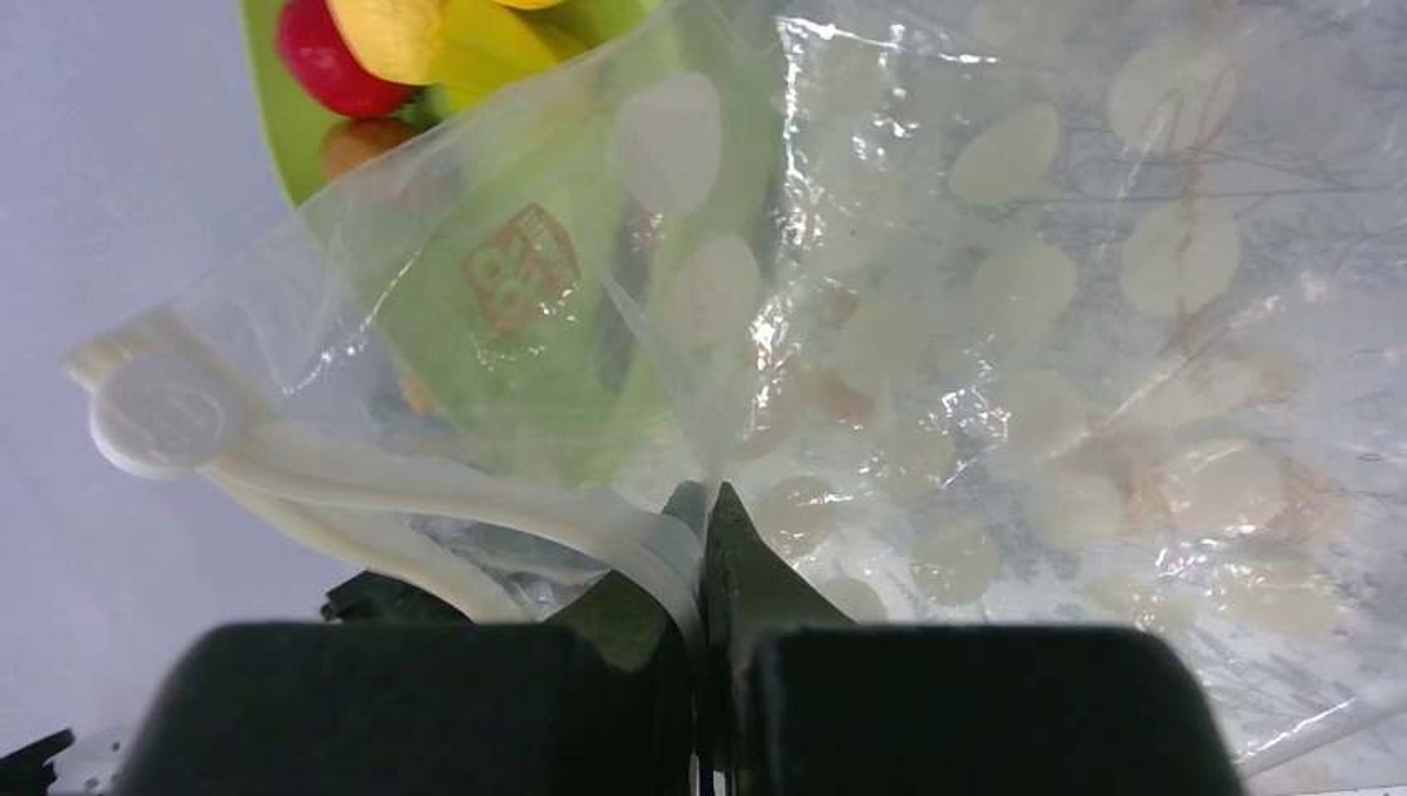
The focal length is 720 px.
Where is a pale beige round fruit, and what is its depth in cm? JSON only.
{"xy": [954, 564], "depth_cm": 27.6}
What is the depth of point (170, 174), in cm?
59.2
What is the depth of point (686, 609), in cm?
8.5
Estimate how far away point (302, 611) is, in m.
0.741
